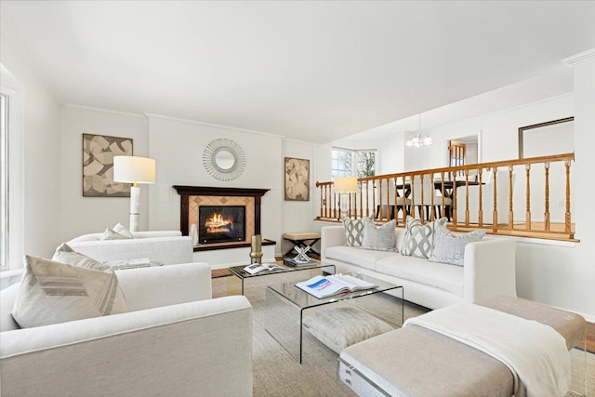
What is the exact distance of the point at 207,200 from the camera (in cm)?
485

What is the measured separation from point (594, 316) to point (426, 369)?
2633mm

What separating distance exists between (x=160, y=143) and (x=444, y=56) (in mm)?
4032

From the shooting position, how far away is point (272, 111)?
419cm

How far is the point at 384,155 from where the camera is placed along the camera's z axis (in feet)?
24.4

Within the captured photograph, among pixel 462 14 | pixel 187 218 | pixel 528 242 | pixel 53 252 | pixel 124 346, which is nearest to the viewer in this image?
pixel 124 346

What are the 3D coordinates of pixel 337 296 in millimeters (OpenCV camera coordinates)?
(288, 712, 2059)

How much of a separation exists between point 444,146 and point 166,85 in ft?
19.1

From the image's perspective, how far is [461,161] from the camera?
6652 millimetres

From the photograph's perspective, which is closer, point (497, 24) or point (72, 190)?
point (497, 24)

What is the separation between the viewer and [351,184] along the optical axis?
191 inches

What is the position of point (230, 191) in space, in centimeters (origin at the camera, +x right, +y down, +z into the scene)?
(-118, -13, 496)

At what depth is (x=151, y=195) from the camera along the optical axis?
4438mm

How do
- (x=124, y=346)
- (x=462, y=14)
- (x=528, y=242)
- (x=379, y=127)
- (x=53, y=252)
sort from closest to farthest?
(x=124, y=346) < (x=462, y=14) < (x=528, y=242) < (x=53, y=252) < (x=379, y=127)

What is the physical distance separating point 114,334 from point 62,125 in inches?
171

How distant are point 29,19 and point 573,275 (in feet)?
16.5

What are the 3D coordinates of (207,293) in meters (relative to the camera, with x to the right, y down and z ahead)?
(-0.58, 0.61, 1.83)

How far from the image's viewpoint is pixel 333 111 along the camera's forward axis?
4195 mm

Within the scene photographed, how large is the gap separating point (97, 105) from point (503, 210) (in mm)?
5749

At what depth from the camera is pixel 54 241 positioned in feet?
11.8

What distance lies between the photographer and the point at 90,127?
4.10 meters

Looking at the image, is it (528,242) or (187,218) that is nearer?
(528,242)

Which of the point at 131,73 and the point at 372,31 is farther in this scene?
the point at 131,73
